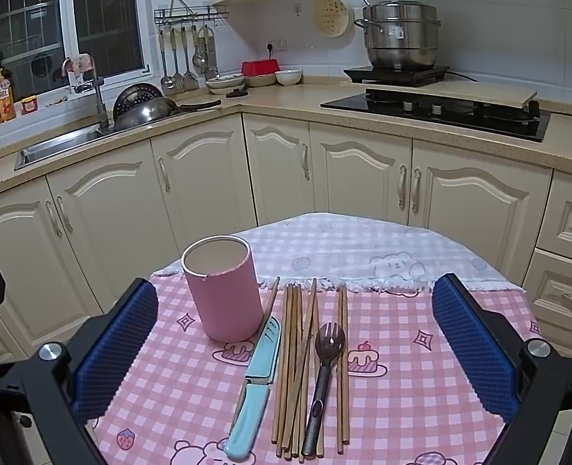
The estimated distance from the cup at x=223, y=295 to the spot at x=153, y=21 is 68.3 in.
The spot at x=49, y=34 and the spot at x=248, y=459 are 74.8 in apart.
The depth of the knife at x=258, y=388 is 13.2 in.
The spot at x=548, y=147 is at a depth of 24.4 in.
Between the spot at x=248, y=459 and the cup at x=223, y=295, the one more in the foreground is the spot at x=248, y=459.
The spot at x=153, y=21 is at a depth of 57.4 in.
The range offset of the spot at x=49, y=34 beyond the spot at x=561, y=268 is 20.2 in.
